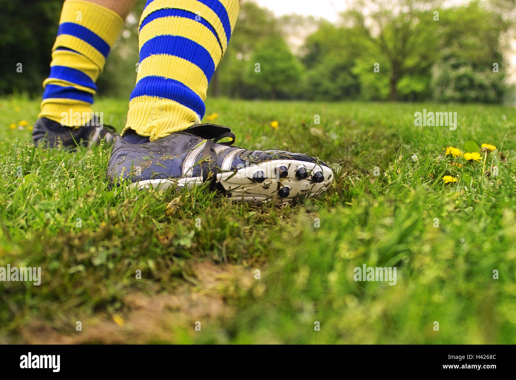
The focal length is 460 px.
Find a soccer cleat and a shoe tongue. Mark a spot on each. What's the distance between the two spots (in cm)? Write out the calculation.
Soccer cleat: pixel (216, 166), depth ~ 55.4 cm
Shoe tongue: pixel (207, 130), depth ~ 62.2 cm
Gap across the image ~ 5.5 cm
Depth gap = 62.2 - 55.4 = 6.8 cm
Total distance = sqrt(gap across the image**2 + depth gap**2) = sqrt(5.5**2 + 6.8**2) = 8.7 cm
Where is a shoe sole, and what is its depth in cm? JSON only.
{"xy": [261, 184], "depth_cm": 54.8}
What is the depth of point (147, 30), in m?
0.602
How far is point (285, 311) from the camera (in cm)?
37.4
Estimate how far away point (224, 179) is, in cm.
54.9
